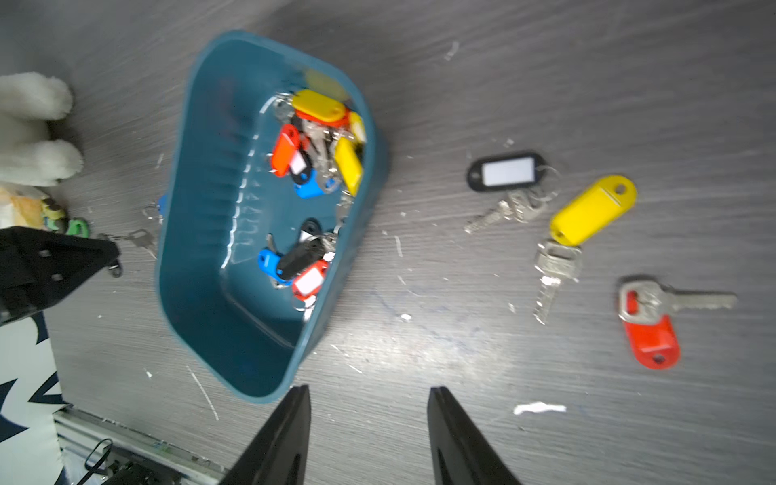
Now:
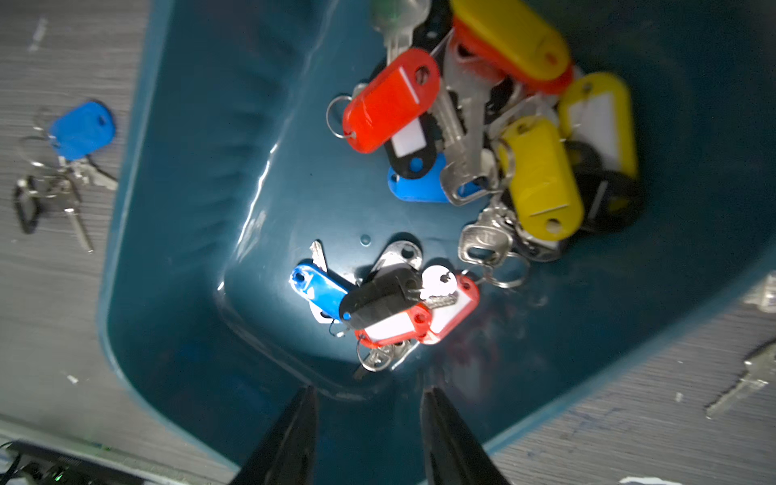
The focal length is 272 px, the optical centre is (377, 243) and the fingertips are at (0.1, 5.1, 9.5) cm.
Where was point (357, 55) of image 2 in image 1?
[272, 134]
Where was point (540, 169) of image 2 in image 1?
[346, 159]
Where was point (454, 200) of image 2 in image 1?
[326, 191]
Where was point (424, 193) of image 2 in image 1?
[312, 192]
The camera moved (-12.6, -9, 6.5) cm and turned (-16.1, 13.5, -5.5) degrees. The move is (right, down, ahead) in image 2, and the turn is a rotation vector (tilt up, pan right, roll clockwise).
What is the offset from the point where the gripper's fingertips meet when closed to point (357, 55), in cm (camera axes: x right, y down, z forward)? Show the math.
In image 1: (272, 134)
Lens distortion: small
With the camera's turn undone = (272, 134) rotated by (16.1, -13.5, 5.5) degrees = (177, -13)
Disparity in x = 177 - 357 = -180 px
Pixels from centre = 177 - 377 = -200 px
Depth = (focal length × move right - pixels from centre × move ahead) / disparity = (272 × (-12.6) - (-200) × 6.5) / (-180) = (-3427.2 - (-1300)) / (-180) = -2127.2 / (-180) = 11.8 cm
Right of the camera ≈ -0.9 cm
Down from the camera ≈ -7.6 cm
From the fingertips = (right, down, depth) - fingertips = (-0.9, -7.6, 11.8) - (0.1, 5.1, 9.5) = (-1.0, -12.7, 2.3) cm
Between the fingers? no
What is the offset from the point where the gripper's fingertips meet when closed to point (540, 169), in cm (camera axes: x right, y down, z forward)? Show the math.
In image 1: (346, 159)
Lens distortion: small
With the camera's turn undone = (346, 159) rotated by (16.1, -13.5, 5.5) degrees = (282, 49)
Disparity in x = 282 - 540 = -258 px
Pixels from centre = 282 - 377 = -95 px
Depth = (focal length × move right - pixels from centre × move ahead) / disparity = (272 × (-12.6) - (-95) × 6.5) / (-258) = (-3427.2 - (-617.5)) / (-258) = -2809.7 / (-258) = 10.9 cm
Right of the camera ≈ 6.6 cm
Down from the camera ≈ -2.8 cm
From the fingertips = (right, down, depth) - fingertips = (6.6, -2.8, 10.9) - (0.1, 5.1, 9.5) = (6.5, -7.9, 1.4) cm
Between the fingers? no
